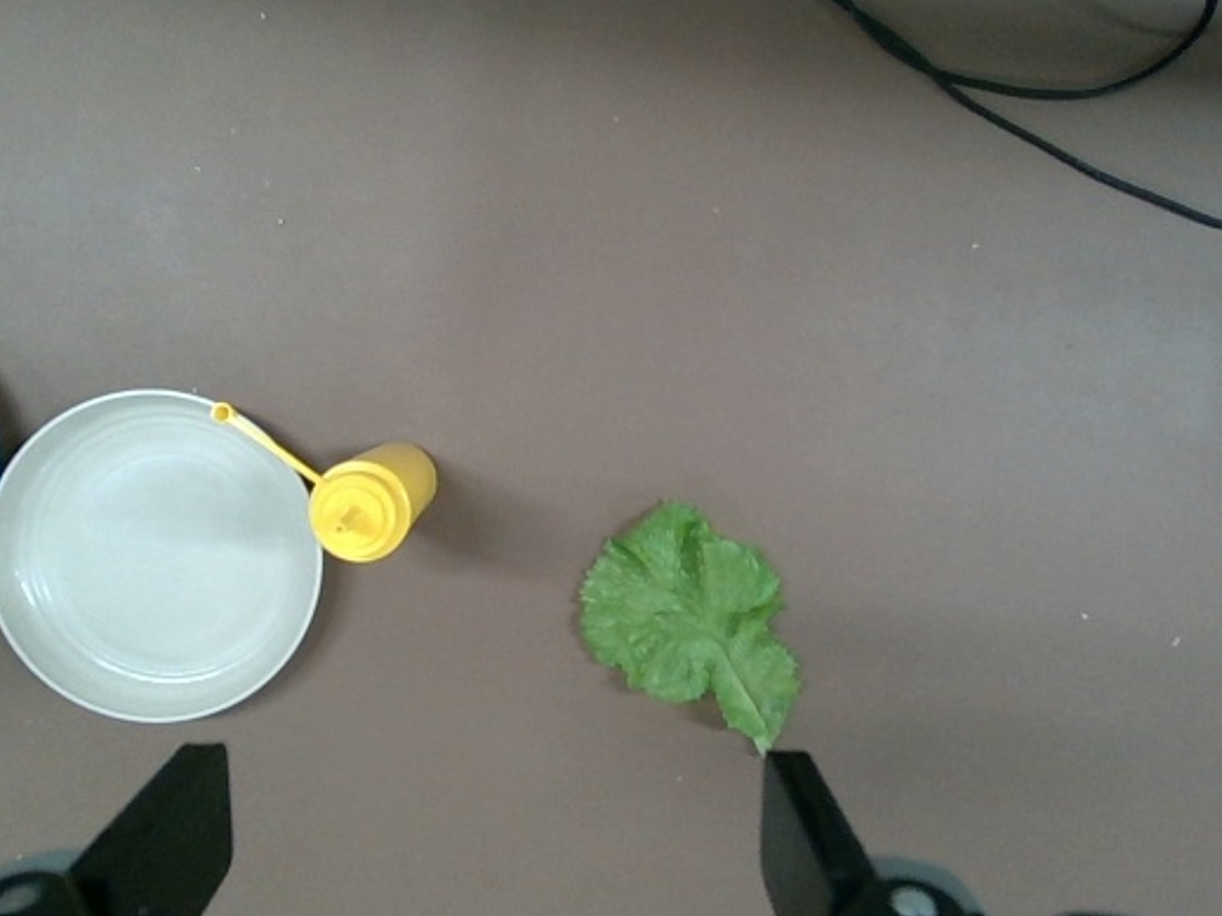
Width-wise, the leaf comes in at 14 cm.
